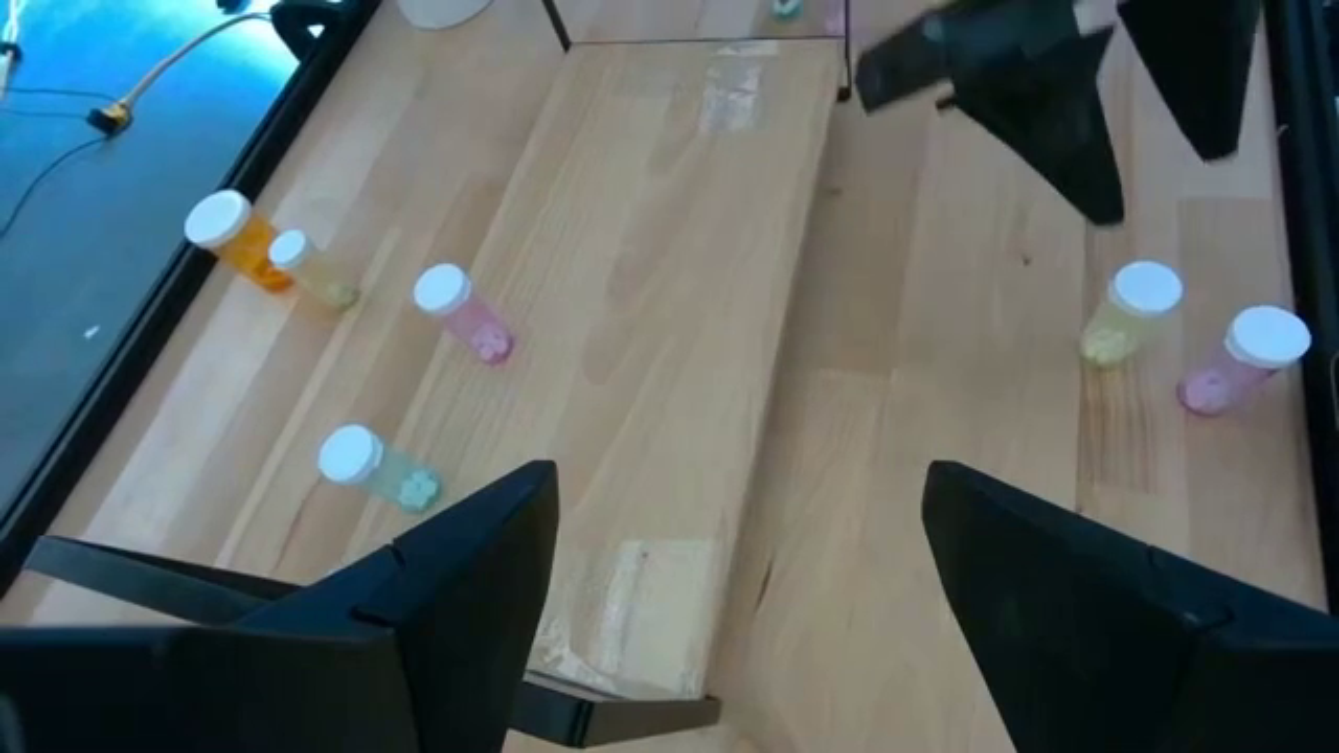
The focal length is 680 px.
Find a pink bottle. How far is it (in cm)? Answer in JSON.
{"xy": [1266, 341], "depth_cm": 27.7}
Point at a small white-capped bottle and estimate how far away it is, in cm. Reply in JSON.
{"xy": [1141, 300], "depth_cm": 29.7}
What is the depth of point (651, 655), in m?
0.29
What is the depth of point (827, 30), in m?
0.49
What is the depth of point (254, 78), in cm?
62.9
